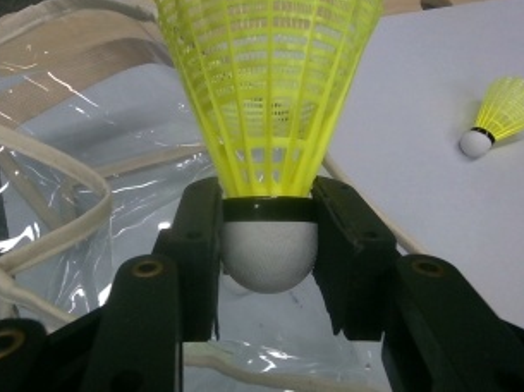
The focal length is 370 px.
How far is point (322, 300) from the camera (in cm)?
31.8
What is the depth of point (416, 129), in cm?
39.7
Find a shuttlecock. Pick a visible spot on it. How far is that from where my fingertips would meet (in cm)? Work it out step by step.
Where the fingertips would meet: pixel (262, 210), depth: about 11.4 cm
Shuttlecock: pixel (517, 104), depth: about 36.9 cm
Forward = object depth - fingertip depth = 36.9 - 11.4 = 25.5 cm
Right of the fingertips: about 27.7 cm
Down from the fingertips: about -8.9 cm
Total distance = sqrt(forward^2 + right^2 + down^2) = sqrt(25.5^2 + 27.7^2 + (-8.9)^2) = 38.7 cm
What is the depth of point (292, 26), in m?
0.069
